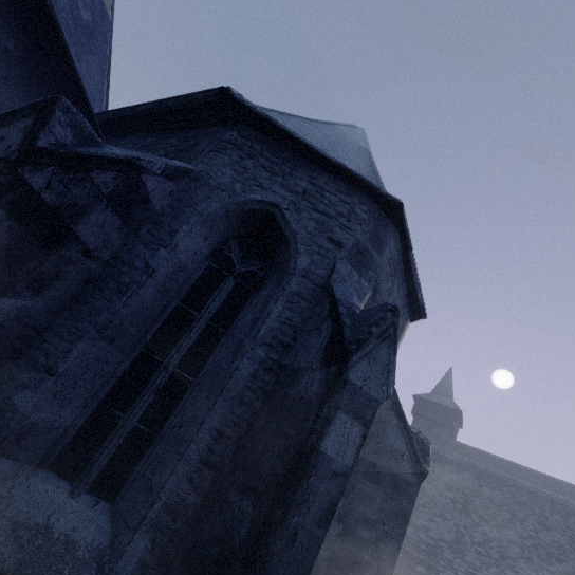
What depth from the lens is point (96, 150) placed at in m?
3.11

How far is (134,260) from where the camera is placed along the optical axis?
3748mm

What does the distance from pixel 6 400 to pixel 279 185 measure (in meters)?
3.62

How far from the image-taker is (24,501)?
294 centimetres

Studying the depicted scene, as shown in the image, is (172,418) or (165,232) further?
(165,232)

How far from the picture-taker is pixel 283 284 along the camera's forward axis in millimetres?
4049

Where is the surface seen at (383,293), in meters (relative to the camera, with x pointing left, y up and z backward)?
(-1.46, -0.09, -5.06)

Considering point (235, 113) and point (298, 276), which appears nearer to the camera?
point (298, 276)

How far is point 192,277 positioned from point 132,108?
12.5 ft

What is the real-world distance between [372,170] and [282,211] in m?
2.70

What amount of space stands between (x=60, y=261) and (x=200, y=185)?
179 centimetres

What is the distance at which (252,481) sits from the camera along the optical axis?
271 centimetres

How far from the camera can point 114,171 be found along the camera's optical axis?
332cm

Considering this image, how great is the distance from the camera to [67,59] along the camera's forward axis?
17.6ft

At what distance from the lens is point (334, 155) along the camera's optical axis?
551cm

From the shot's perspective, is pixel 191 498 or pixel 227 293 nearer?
pixel 191 498

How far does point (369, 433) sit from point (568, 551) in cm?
1448

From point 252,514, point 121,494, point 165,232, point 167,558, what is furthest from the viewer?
point 165,232

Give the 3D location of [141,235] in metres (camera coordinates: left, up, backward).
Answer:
(1.63, 0.59, -3.88)

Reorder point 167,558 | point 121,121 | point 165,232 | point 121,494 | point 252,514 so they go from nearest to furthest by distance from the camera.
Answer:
point 252,514 < point 167,558 < point 121,494 < point 165,232 < point 121,121

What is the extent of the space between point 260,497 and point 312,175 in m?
3.84

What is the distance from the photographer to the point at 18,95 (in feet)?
18.5

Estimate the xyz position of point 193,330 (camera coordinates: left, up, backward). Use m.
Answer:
(1.10, -0.51, -4.05)
